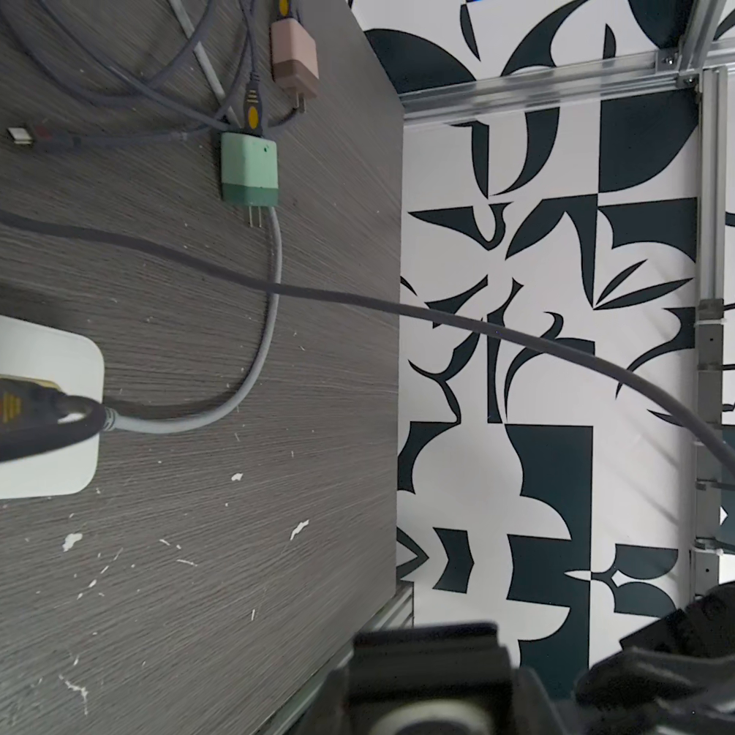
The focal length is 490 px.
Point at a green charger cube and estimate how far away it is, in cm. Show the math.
Pixel: (245, 153)
Opposite edges: (221, 169), (276, 169)
Size in pixels = 276 - 221 = 55 px
True size: about 4.1 cm
Depth = focal length * true size / size in pixels = 490 * 4.1 / 55 = 36.5 cm
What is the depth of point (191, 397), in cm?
34.8
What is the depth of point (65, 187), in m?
0.256
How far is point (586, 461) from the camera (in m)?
0.748
